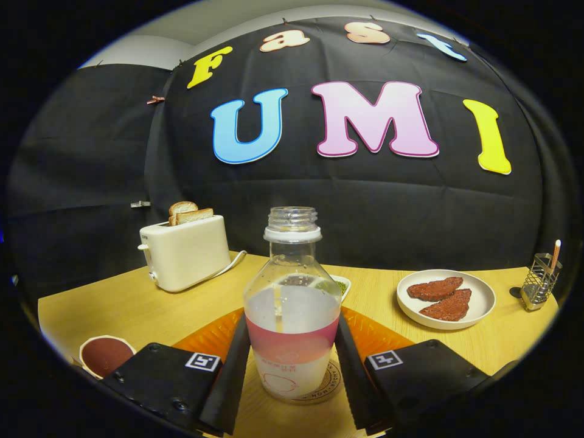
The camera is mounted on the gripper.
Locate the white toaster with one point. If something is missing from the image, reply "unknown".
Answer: (x=187, y=252)
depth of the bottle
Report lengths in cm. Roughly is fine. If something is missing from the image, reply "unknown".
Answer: approximately 9 cm
